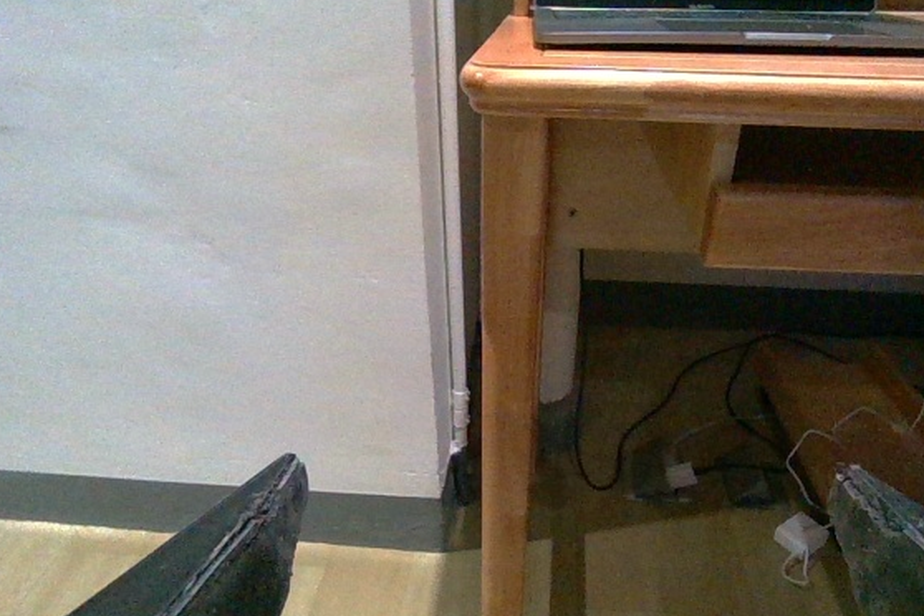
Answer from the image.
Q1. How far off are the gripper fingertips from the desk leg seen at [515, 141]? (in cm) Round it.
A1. 29

